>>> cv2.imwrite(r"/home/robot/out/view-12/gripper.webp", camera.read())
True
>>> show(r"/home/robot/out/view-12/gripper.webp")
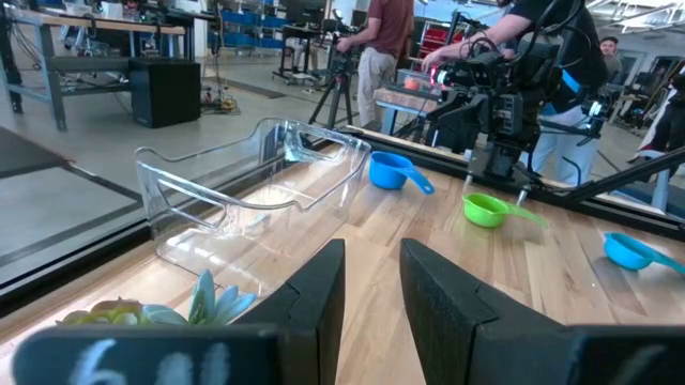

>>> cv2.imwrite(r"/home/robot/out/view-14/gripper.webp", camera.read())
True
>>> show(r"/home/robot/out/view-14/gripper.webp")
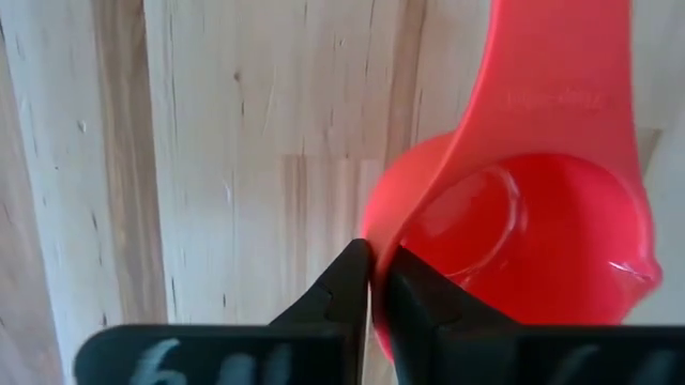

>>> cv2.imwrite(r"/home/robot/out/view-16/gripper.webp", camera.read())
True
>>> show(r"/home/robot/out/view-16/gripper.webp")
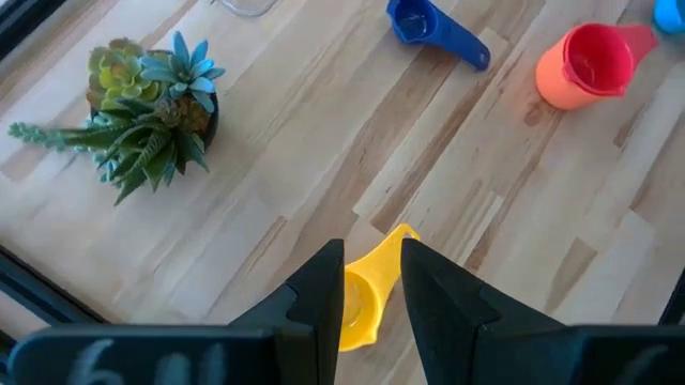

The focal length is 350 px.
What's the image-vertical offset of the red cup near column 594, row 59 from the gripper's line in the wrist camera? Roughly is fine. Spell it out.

Up three inches.

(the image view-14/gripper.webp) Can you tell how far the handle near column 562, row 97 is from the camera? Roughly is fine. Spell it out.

Three inches.

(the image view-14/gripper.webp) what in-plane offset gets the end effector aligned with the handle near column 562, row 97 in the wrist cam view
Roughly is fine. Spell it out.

Right two inches and up two inches.

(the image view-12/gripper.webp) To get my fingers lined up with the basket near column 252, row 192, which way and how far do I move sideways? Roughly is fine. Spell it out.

Left six inches.

